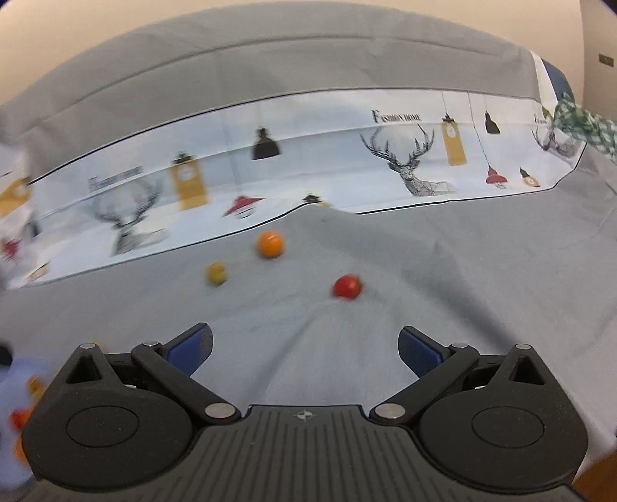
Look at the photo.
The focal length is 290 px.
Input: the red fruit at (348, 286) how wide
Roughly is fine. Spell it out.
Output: three centimetres
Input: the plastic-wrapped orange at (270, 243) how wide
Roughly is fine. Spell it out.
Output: four centimetres
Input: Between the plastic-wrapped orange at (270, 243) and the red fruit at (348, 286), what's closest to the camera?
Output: the red fruit
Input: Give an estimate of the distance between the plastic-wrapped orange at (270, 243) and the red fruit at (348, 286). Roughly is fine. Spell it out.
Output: thirteen centimetres
